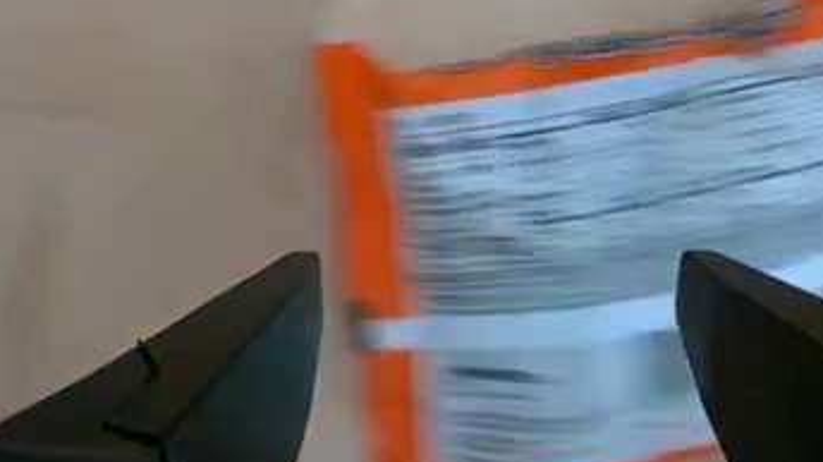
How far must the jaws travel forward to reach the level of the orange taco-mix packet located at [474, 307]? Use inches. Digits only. 3
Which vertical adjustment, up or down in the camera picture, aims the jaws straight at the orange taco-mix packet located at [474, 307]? down
